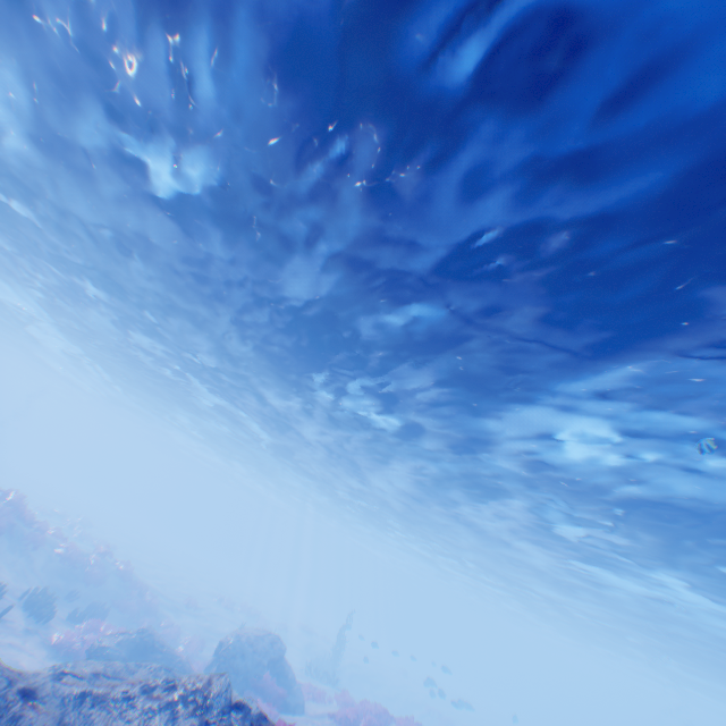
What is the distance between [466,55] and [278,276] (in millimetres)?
7476

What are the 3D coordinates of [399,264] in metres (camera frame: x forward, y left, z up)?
(8.78, -0.89, 2.37)

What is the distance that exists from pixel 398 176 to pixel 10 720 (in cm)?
981

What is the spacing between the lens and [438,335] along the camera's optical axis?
33.8 feet

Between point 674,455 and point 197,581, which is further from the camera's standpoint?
point 197,581

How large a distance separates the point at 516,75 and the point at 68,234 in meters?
17.2

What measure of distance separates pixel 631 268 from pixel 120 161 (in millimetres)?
12542

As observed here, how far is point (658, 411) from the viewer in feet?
30.0

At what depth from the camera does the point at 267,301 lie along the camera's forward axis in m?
12.6

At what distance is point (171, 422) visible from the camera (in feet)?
144

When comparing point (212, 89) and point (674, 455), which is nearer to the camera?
point (212, 89)

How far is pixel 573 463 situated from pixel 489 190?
418 inches

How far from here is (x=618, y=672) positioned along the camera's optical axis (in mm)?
63406

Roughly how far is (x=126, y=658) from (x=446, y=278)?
17261mm

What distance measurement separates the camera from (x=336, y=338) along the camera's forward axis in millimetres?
12727

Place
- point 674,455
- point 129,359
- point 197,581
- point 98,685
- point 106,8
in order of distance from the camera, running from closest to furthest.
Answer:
point 98,685
point 106,8
point 674,455
point 129,359
point 197,581

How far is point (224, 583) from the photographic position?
44156mm

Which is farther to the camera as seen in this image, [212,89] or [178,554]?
[178,554]

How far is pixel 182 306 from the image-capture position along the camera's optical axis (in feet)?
52.2

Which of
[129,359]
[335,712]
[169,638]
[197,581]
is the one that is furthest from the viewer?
[197,581]

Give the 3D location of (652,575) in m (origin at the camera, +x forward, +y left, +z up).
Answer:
(18.66, -14.90, -10.93)

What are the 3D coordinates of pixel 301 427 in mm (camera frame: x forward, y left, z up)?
(23141, 3941, -4086)

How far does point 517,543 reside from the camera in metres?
24.3
